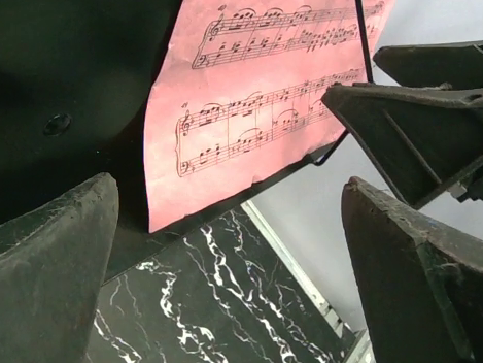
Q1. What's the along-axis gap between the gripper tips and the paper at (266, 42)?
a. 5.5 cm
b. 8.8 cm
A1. b

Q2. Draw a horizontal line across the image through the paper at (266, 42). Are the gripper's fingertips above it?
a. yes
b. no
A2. b

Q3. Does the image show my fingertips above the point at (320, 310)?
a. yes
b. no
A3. a

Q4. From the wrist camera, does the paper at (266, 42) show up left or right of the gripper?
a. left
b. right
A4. b

